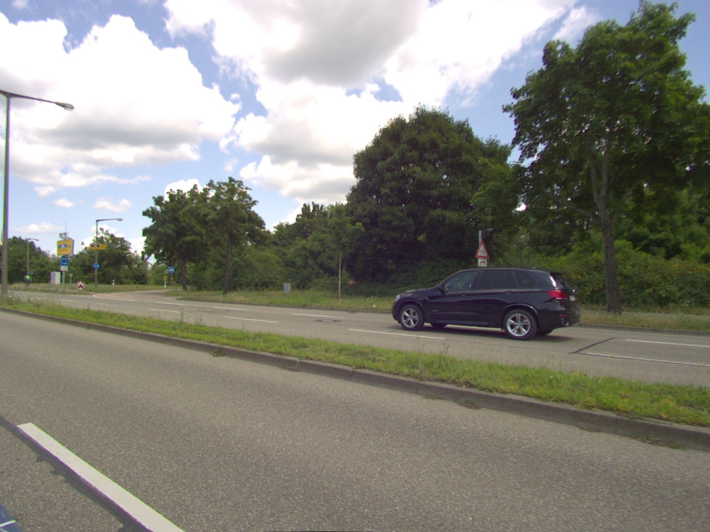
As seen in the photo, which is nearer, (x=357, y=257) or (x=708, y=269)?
(x=708, y=269)

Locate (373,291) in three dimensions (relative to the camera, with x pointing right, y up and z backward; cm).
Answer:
(117, -162, -2951)

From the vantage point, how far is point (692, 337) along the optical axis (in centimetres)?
1266

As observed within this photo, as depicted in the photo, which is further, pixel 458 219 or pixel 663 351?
pixel 458 219

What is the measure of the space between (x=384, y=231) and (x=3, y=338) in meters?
20.5

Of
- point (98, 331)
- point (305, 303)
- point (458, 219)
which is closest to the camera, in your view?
point (98, 331)

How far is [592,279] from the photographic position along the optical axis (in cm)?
1008

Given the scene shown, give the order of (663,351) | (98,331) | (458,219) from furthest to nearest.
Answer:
(458,219) > (98,331) > (663,351)

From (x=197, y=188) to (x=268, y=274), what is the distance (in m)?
10.8

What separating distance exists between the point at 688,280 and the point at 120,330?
872 inches

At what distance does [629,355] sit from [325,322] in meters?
8.89

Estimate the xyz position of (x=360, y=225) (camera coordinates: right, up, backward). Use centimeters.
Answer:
(27, 208, -2365)

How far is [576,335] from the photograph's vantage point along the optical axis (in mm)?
10088

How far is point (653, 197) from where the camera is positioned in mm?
18688

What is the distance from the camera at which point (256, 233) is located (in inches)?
1394

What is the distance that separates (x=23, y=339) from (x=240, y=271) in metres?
31.6

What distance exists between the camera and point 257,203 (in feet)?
108

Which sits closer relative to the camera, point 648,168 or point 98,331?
point 98,331

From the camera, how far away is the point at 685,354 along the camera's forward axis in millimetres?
9101

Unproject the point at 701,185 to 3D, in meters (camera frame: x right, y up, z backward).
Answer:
(12.56, 2.86, -17.12)

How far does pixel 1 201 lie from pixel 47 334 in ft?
44.9

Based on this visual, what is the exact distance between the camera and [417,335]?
11.5m

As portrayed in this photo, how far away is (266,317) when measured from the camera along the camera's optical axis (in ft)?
54.3
